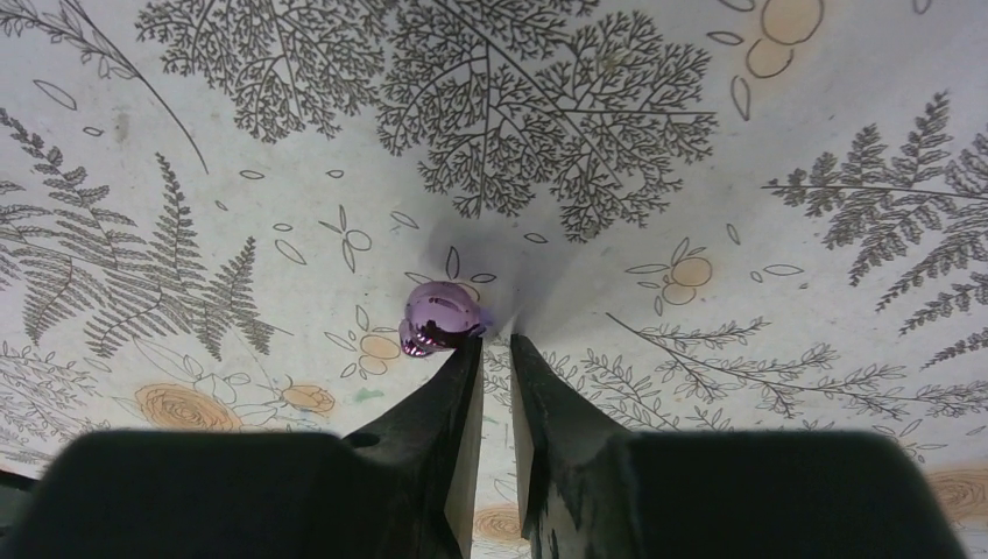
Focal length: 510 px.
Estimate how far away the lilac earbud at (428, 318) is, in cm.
14.5
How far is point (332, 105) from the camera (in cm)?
10.8
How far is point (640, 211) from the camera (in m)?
0.12
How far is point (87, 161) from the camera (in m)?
0.12
